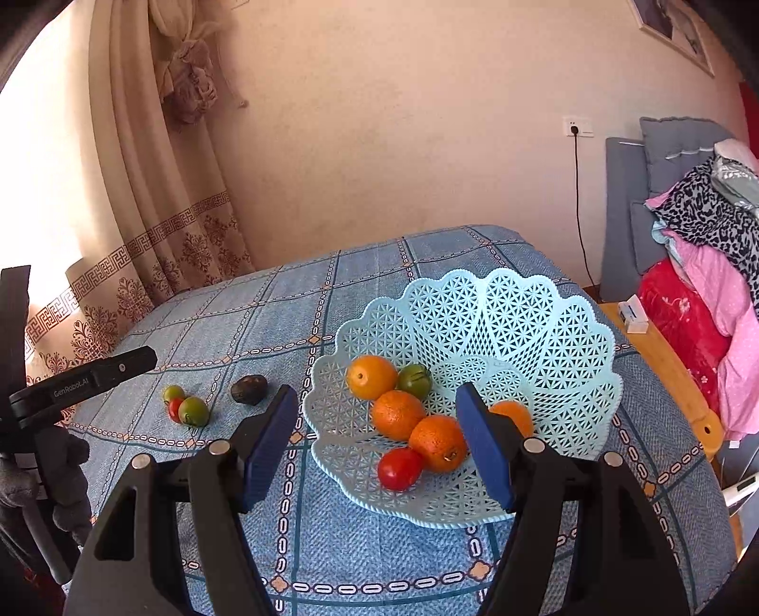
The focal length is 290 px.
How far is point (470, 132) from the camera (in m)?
0.94
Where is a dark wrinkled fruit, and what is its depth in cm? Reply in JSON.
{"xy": [249, 390], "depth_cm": 25.8}
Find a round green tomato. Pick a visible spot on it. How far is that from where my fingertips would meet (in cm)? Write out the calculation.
Where the fingertips would meet: at (378, 393), depth ~ 12.9 cm
Round green tomato: at (415, 379), depth ~ 21.8 cm
Forward = object depth - fingertip depth = 21.8 - 12.9 = 8.9 cm
Right of the fingertips ~ 2.9 cm
Down from the fingertips ~ 1.4 cm
Total distance = sqrt(forward**2 + right**2 + down**2) = sqrt(8.9**2 + 2.9**2 + 1.4**2) = 9.5 cm
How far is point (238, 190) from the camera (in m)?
1.06
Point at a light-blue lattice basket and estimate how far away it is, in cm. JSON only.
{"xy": [504, 332], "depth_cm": 24.3}
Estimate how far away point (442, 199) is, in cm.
109.7
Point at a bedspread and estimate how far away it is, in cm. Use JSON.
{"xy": [325, 555], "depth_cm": 14.1}
